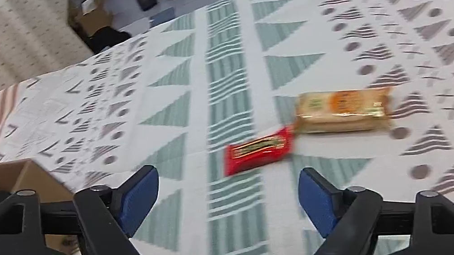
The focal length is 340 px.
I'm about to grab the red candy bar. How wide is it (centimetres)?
2.7 cm
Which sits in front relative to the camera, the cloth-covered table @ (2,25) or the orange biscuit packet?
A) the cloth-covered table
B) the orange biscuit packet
B
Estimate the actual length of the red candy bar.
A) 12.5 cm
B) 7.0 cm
B
